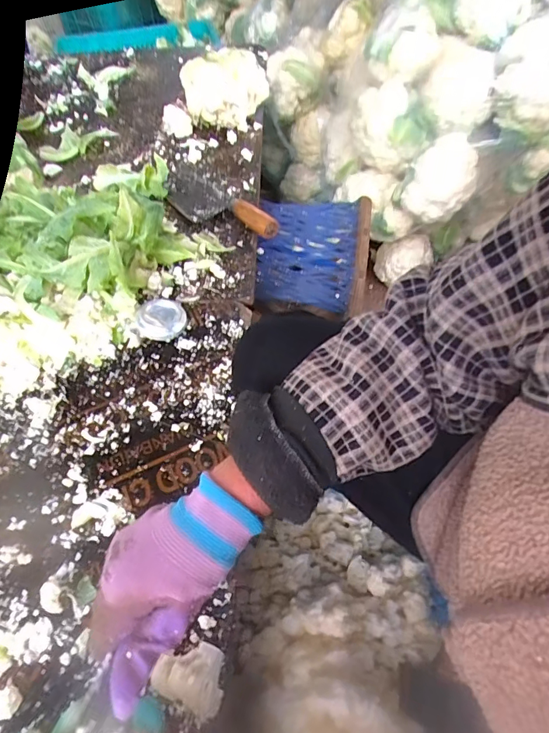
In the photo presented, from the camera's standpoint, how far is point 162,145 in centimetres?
94.0

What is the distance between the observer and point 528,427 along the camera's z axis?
0.769 feet

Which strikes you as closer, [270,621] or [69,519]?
[69,519]

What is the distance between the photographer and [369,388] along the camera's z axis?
0.331 metres

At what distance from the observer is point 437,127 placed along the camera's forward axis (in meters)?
0.864

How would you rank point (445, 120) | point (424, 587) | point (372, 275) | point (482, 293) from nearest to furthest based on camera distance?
1. point (482, 293)
2. point (424, 587)
3. point (445, 120)
4. point (372, 275)

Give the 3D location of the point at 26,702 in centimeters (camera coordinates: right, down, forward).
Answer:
(-20.1, 27.3, 34.5)

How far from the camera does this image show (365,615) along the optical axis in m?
0.510

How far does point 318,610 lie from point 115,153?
37.72 inches

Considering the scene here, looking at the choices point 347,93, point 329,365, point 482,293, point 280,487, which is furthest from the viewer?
point 347,93

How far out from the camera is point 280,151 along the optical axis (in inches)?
55.35

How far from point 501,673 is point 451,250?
1.055 meters

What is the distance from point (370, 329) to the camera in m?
0.348

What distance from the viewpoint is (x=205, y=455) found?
46.3 centimetres

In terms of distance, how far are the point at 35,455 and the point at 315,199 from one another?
1097 millimetres

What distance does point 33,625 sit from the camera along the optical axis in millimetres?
374

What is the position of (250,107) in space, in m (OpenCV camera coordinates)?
(-0.057, -0.610, 1.001)

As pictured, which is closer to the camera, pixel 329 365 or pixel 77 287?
pixel 329 365

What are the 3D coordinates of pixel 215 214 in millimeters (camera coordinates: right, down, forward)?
(-103, -267, 748)

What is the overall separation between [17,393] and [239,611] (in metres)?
0.395

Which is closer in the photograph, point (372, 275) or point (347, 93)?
point (372, 275)

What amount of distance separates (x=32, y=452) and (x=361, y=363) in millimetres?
380

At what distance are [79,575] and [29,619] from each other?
0.163ft
